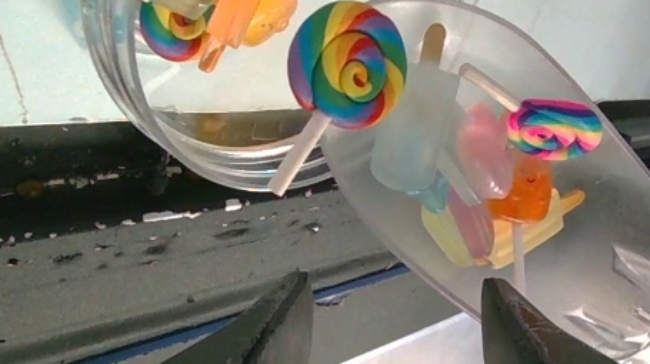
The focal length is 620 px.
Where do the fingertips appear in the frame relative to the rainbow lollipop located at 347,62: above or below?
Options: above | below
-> below
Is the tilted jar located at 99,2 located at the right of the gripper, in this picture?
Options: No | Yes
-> No
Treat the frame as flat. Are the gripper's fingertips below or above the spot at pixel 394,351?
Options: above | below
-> above
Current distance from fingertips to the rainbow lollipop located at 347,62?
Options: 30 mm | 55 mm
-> 55 mm
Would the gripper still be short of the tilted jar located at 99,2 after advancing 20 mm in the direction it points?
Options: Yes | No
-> No
